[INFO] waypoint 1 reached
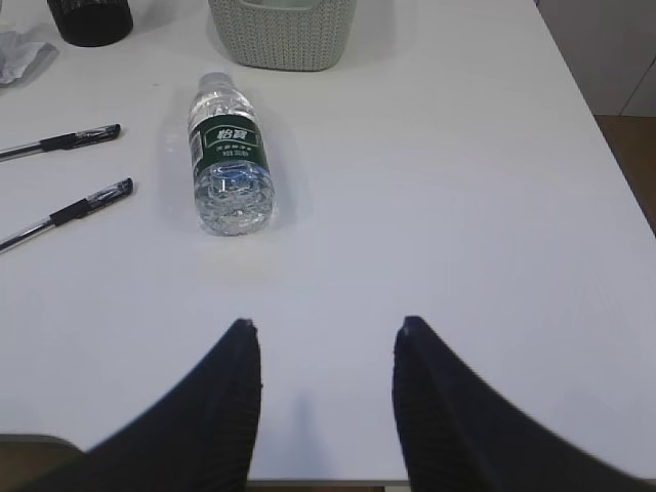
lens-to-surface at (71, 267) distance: 38.0cm
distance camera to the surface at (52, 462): 30.5cm
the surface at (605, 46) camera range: 143.2cm
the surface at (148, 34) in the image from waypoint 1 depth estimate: 56.9cm
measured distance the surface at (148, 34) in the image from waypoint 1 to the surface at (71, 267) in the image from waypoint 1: 31.1cm
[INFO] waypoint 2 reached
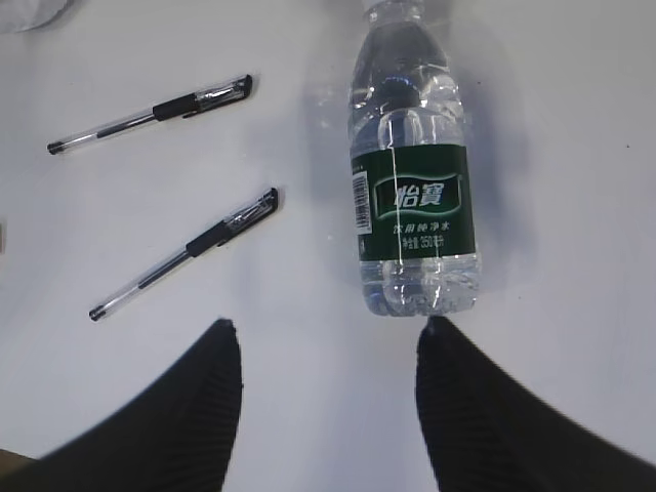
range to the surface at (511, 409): 7.9cm
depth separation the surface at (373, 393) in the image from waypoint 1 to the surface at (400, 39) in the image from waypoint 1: 24.9cm
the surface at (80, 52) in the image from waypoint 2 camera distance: 34.6cm
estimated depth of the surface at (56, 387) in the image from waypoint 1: 32.5cm
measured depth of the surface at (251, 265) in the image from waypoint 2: 31.5cm
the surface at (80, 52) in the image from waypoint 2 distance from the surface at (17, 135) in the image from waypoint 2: 7.5cm
